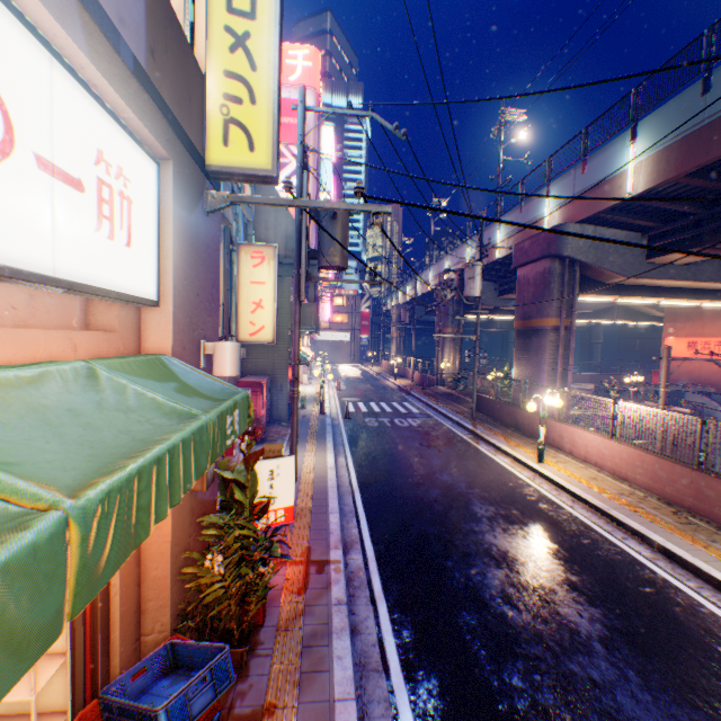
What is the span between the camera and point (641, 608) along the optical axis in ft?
18.2

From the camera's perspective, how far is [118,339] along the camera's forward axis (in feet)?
10.1

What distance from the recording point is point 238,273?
12211 mm

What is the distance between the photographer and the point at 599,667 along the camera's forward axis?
4.50 m

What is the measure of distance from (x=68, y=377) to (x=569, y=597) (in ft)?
23.6

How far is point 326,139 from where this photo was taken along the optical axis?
38.3 m

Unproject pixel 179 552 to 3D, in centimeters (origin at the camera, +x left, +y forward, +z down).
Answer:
(192, 382, 204)

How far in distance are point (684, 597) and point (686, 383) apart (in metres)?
28.6

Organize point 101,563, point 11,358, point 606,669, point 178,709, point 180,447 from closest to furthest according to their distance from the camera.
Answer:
point 101,563
point 180,447
point 11,358
point 178,709
point 606,669

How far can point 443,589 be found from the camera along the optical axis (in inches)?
229

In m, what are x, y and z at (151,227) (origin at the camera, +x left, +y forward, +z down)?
(1.88, 3.25, -1.20)

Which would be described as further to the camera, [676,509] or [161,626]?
[676,509]

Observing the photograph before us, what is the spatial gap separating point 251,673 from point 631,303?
38.3m

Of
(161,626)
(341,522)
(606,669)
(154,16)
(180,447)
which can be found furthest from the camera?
(341,522)

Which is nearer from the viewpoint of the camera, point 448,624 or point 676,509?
point 448,624

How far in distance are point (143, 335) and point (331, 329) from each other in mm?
59760

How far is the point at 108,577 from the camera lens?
1262mm

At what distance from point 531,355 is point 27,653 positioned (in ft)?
63.7

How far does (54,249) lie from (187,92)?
2.63 m

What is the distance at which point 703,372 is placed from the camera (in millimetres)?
26203

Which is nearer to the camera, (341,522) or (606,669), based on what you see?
(606,669)

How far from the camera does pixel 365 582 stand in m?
5.90

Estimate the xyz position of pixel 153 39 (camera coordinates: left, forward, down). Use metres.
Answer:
(1.70, 2.96, -2.63)
